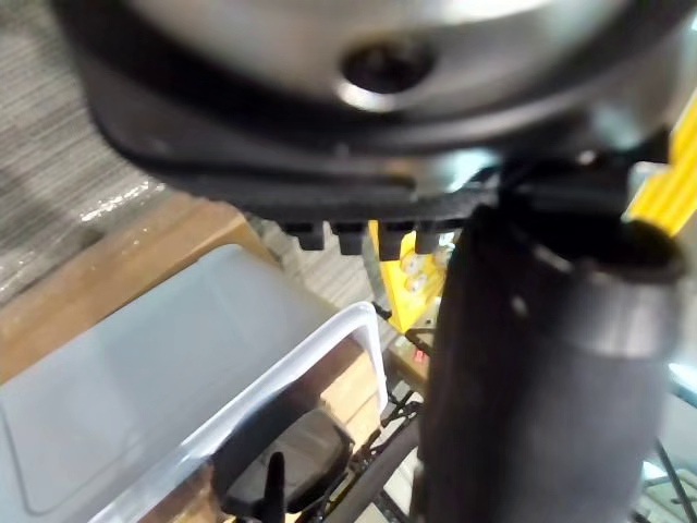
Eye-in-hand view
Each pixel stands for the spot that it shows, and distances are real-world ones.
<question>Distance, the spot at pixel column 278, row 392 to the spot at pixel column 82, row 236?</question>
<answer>approx 53.3 centimeters</answer>
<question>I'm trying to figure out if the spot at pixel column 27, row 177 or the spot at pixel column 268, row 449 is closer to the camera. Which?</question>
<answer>It's the spot at pixel column 268, row 449.</answer>
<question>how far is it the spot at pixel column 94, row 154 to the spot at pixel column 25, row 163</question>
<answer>Close to 9.6 centimeters.</answer>
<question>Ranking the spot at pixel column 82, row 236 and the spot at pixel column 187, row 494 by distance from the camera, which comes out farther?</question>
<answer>The spot at pixel column 82, row 236 is farther.</answer>
